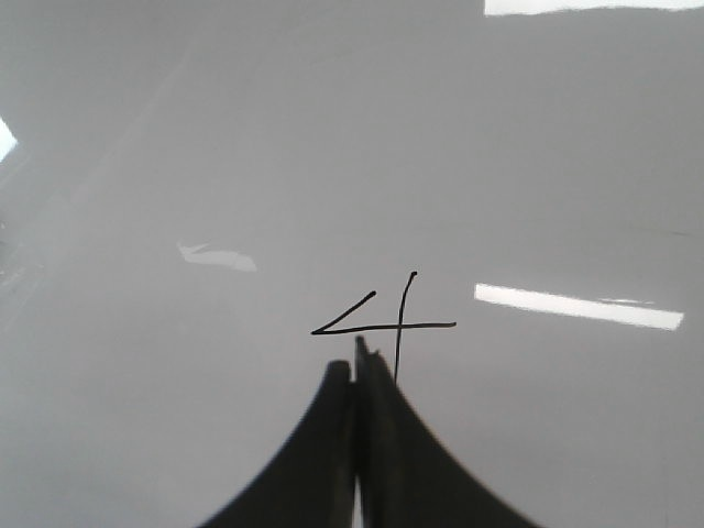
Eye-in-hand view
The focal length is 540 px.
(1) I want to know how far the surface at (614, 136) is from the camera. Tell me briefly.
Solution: From the viewpoint of this photo, the surface at (614, 136) is 15.7 inches away.
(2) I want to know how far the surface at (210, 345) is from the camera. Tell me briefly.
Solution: From the viewpoint of this photo, the surface at (210, 345) is 18.7 inches away.
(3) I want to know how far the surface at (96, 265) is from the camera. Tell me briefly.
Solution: From the viewpoint of this photo, the surface at (96, 265) is 20.7 inches away.
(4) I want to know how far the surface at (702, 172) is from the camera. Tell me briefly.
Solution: From the viewpoint of this photo, the surface at (702, 172) is 14.9 inches away.
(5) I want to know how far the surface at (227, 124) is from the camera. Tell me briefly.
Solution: From the viewpoint of this photo, the surface at (227, 124) is 19.9 inches away.
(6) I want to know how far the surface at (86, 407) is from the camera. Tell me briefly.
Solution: From the viewpoint of this photo, the surface at (86, 407) is 19.8 inches away.
